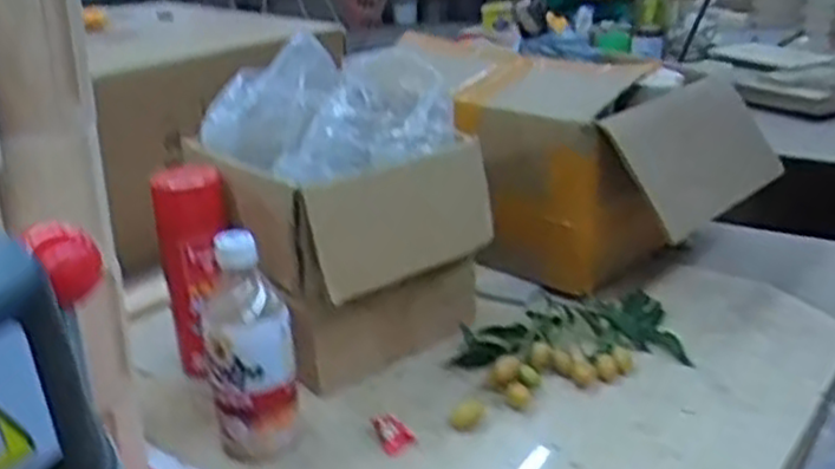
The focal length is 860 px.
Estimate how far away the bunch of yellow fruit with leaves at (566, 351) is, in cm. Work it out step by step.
Edge pixels: (449, 416), (684, 348)
Physical size ≈ 23.4 cm
Size in pixels = sqrt((684 - 449)^2 + (416 - 348)^2) = 245 px
Depth = focal length * physical size / size in pixels = 860 * 23.4 / 245 = 82.1 cm
